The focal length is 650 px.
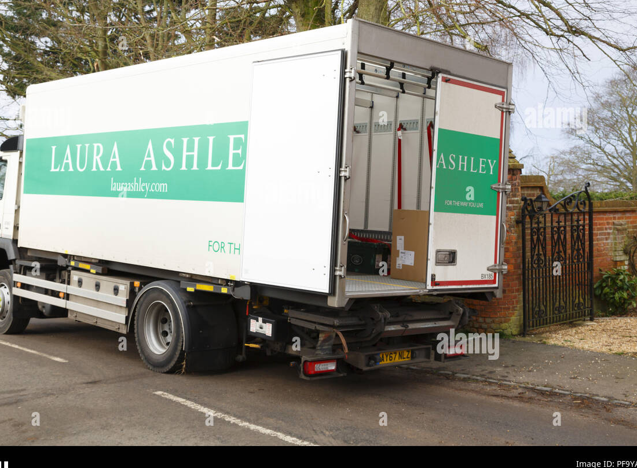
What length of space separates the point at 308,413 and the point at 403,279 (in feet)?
5.89

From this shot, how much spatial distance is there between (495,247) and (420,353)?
145 cm

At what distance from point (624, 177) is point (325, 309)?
27.7 m

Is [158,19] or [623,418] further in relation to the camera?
[158,19]

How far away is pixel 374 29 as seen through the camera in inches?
227

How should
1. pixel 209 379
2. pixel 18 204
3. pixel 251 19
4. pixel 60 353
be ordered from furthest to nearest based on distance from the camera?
pixel 251 19 → pixel 18 204 → pixel 60 353 → pixel 209 379

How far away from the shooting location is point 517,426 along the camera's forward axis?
574 cm

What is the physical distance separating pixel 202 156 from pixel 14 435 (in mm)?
3185

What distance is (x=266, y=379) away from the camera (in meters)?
7.30

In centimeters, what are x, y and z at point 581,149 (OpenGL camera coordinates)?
(1237, 399, -3115)

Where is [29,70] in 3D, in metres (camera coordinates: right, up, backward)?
(-7.63, 4.32, -16.96)

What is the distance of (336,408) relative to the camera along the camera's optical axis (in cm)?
621

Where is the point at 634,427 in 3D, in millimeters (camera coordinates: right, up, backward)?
(2749, -1680, -5808)

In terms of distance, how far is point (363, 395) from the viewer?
674 cm

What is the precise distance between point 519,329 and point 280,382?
4.10m

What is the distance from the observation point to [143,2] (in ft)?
52.2

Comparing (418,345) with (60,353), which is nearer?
(418,345)

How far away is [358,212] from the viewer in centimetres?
868

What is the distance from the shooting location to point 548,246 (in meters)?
10.1

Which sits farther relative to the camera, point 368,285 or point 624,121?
point 624,121

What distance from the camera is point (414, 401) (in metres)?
6.53

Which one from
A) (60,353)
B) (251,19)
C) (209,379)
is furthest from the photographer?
(251,19)
